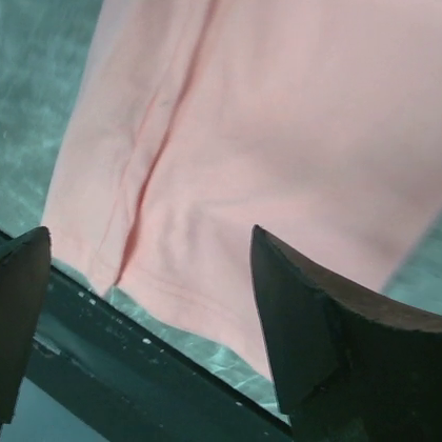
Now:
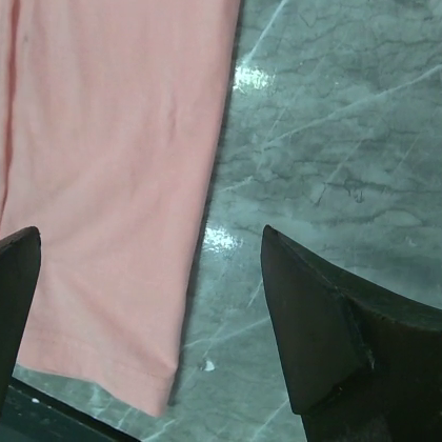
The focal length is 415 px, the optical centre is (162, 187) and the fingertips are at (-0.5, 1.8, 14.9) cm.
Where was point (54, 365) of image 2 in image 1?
[190, 324]
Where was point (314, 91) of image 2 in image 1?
out of view
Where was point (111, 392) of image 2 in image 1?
[242, 357]
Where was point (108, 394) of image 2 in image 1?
[237, 358]
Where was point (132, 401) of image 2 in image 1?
[261, 370]
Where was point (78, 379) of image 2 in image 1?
[209, 339]
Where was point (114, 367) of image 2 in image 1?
[253, 338]
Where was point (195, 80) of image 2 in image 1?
out of view
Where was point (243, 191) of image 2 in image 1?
out of view
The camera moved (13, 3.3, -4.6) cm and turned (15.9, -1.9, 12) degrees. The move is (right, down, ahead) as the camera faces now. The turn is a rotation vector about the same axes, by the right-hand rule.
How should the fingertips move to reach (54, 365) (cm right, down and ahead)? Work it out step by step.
Same point in image 1: (190, 324)
Lens distortion: small
Corrected for the turn = (190, 324) rotated by (-15.9, 1.9, -12) degrees = (254, 456)
Disparity in x = 254 - 54 = 200 px
Pixels from centre = 254 - 162 = 92 px
Depth = (focal length * move right - pixels from centre * move ahead) / disparity = (415 * 13 - 92 * (-4.6)) / 200 = (5395 - (-423.2)) / 200 = 5818.2 / 200 = 29.1 cm
Right of the camera ~ -7.7 cm
Down from the camera ~ 12.6 cm
Offset = (right, down, depth) - fingertips = (-7.7, 12.6, 29.1) - (-0.5, 1.8, 14.9) = (-7.2, 10.8, 14.2) cm
Between the fingers? no
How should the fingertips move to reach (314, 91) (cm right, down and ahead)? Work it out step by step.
Same point in image 1: out of view, so can't triangulate
Depth ~ 21.9 cm
Right of the camera = (x - centre x) * depth / focal length = (314 - 162) * 21.9 / 415 = 8.0 cm
Down from the camera = (y - centre y) * depth / focal length = (91 - 187) * 21.9 / 415 = -5.1 cm
Offset = (right, down, depth) - fingertips = (8.0, -5.1, 21.9) - (-0.5, 1.8, 14.9) = (8.5, -6.9, 7.0) cm
Between the fingers? no
